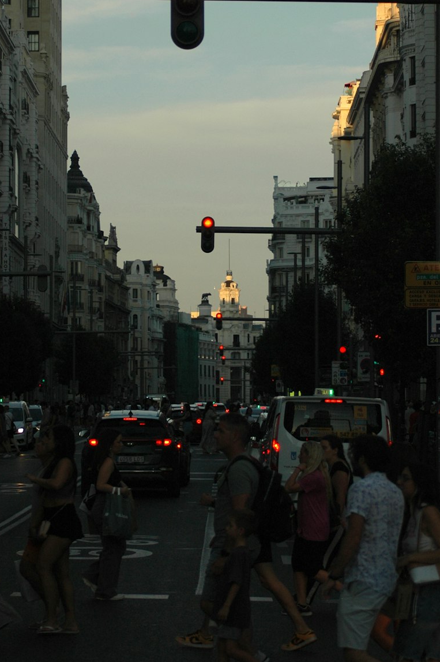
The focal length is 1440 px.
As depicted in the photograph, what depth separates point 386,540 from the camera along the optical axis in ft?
25.6

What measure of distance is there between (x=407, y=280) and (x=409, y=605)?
45.2 feet

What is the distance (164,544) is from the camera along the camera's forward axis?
60.2ft

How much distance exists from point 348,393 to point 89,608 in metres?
37.4

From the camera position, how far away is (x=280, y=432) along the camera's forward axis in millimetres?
19349

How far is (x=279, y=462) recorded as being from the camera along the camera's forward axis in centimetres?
1914

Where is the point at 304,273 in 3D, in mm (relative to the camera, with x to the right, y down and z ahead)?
(4222, -2862, 72186)

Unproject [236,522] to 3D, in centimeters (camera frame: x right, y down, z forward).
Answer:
(10, 121, 916)

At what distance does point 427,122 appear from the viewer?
60.2m

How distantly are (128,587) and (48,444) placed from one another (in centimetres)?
308

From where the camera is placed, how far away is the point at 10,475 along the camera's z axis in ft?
116

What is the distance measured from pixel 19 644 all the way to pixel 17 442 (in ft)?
132

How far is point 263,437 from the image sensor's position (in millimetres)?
25270

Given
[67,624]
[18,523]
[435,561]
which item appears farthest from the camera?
[18,523]

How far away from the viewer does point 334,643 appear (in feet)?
37.1

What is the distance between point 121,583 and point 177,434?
16.1 metres

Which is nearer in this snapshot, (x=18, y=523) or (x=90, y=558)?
(x=90, y=558)

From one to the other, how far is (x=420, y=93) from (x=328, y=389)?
28.1 metres

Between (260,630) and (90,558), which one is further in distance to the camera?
(90,558)

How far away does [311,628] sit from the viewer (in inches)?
479

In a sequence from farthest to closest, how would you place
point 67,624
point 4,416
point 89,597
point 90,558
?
point 4,416
point 90,558
point 89,597
point 67,624

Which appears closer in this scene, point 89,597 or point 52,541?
point 52,541

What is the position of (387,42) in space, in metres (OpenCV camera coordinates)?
(9.23, -15.87, 79.10)
